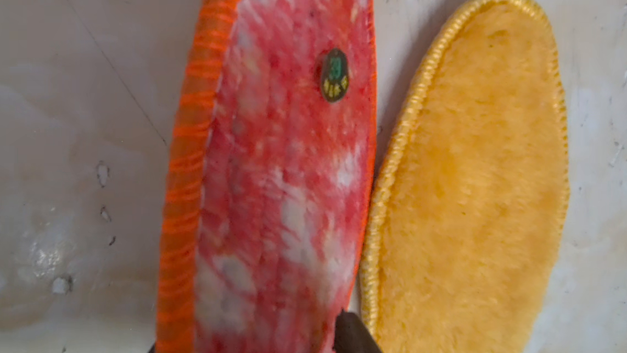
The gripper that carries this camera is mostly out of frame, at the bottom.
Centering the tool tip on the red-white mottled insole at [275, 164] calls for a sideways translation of 0.3 centimetres to the right.
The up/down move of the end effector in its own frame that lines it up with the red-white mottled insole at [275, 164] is 4.6 centimetres up.
